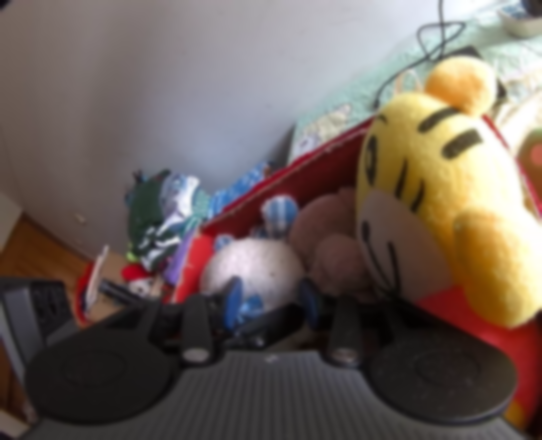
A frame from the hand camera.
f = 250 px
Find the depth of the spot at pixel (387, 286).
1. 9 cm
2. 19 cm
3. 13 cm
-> 1. 9 cm
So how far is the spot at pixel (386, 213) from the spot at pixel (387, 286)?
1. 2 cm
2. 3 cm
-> 2. 3 cm
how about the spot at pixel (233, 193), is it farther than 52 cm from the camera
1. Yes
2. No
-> 1. Yes
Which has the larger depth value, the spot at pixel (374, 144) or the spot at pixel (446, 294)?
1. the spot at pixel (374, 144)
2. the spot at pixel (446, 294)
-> 1. the spot at pixel (374, 144)
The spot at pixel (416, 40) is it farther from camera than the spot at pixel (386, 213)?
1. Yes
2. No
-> 1. Yes
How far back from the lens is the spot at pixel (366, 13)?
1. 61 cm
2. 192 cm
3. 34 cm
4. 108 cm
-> 3. 34 cm
